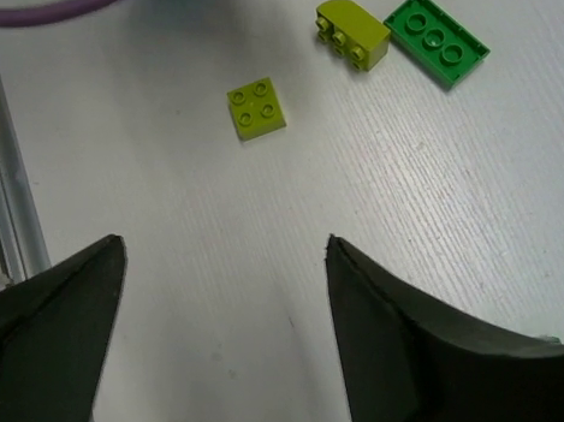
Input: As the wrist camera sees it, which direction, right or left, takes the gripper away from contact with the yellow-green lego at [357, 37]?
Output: left
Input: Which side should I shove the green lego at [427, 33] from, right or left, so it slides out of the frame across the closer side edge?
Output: left
